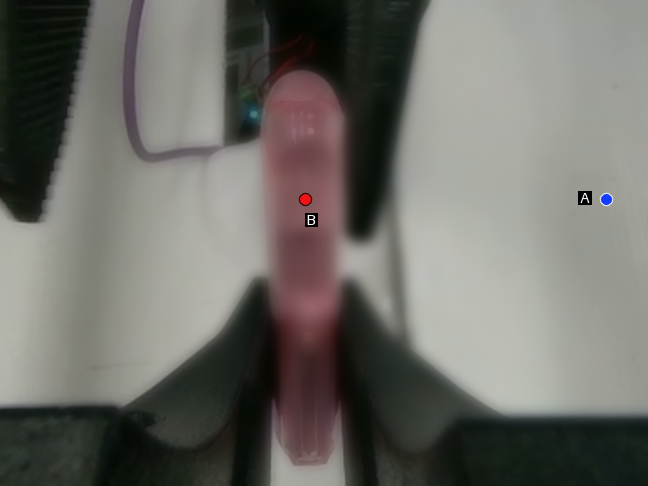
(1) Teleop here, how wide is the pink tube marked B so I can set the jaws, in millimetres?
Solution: ~13 mm
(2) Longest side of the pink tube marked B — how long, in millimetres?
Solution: ~74 mm
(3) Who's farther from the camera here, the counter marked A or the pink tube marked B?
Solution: the counter
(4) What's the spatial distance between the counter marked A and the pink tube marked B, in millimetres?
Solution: ~343 mm
